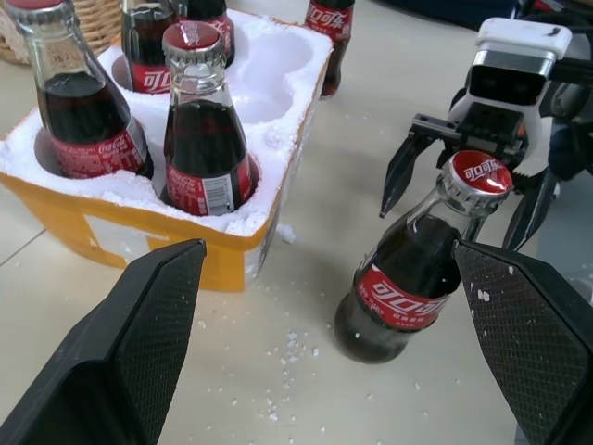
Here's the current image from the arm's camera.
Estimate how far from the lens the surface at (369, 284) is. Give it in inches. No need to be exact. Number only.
8
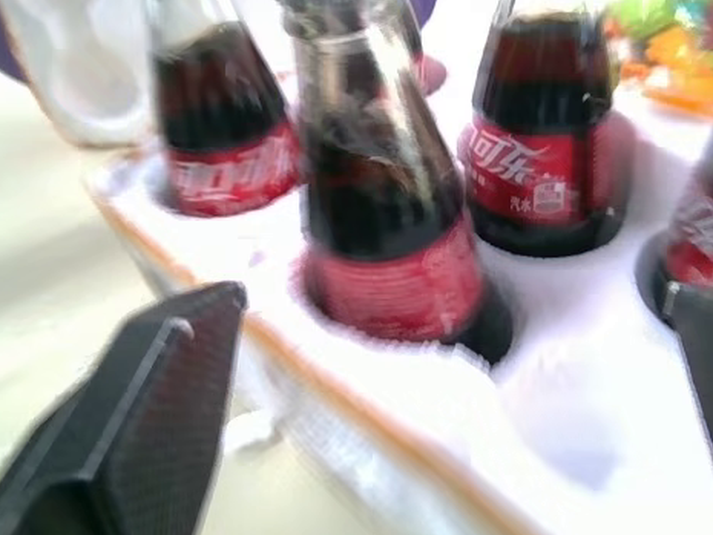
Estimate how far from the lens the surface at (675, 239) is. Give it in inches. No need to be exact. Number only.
7
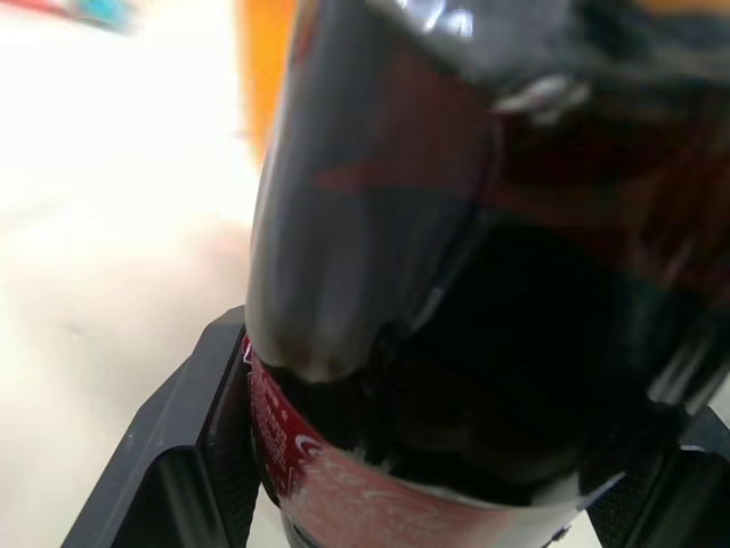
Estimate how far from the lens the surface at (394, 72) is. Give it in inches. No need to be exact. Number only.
2
